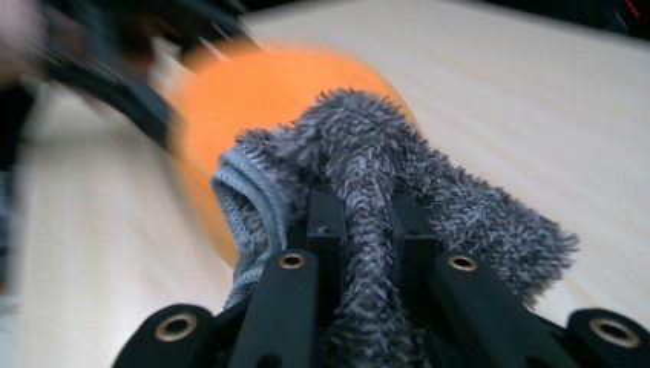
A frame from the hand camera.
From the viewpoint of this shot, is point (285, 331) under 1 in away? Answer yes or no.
No
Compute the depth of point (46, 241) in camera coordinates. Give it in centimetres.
Approximately 21.2 cm
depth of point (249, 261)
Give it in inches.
Approximately 3.9 in
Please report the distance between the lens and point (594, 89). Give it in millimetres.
Approximately 300 mm
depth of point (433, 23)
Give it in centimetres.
Approximately 46.0 cm
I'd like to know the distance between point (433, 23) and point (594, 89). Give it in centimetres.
Approximately 23.1 cm
